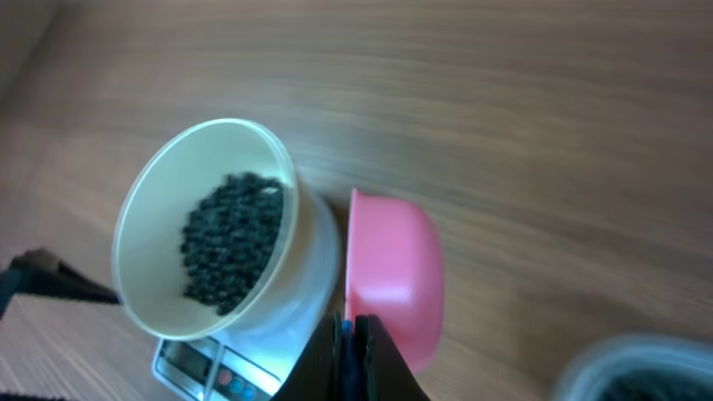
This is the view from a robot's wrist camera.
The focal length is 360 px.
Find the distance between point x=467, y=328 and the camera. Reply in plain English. From the lens, point x=467, y=328 is about 26.7 centimeters away.
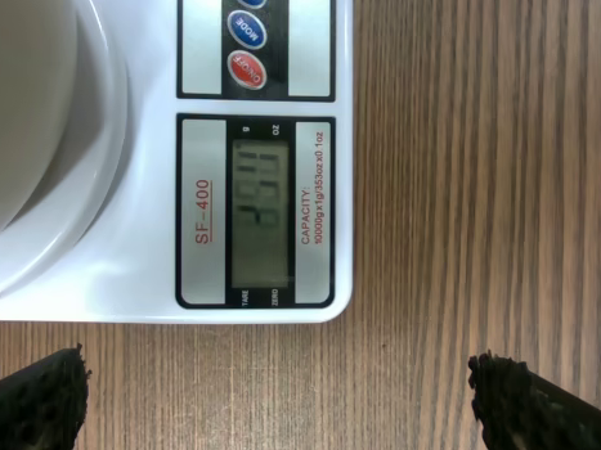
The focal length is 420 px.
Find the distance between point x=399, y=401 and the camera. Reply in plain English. From the lens, point x=399, y=401 is about 16.6 centimeters away.
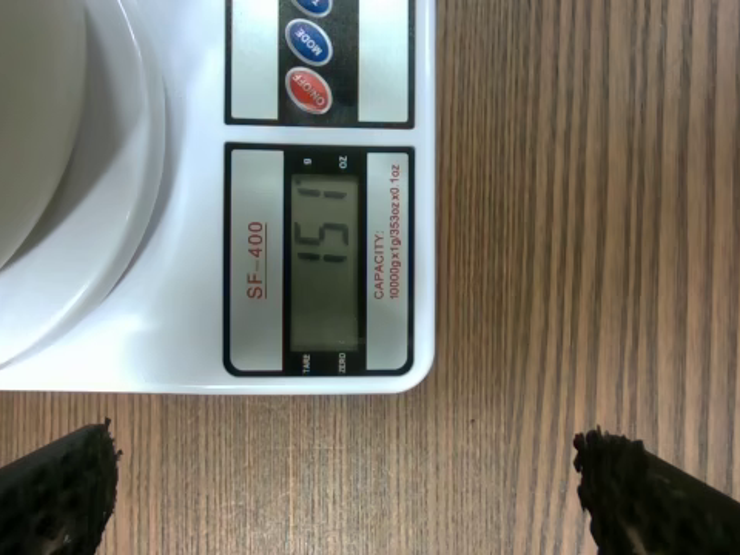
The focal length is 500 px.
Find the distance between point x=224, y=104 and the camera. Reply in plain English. From the lens, point x=224, y=104 is about 14.5 centimeters away.
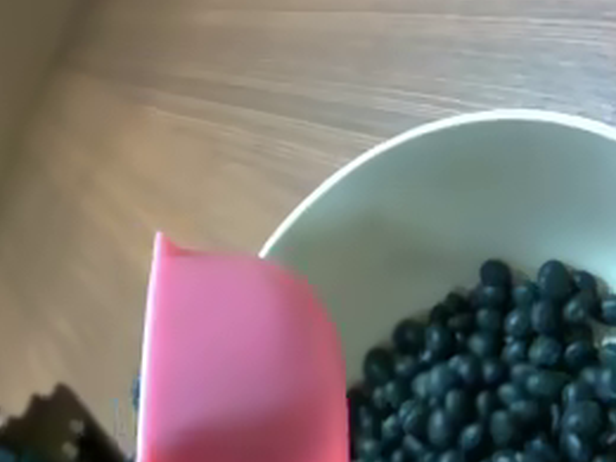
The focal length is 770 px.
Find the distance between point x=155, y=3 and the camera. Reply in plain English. From the lens, point x=155, y=3 is about 67.5 centimeters away.
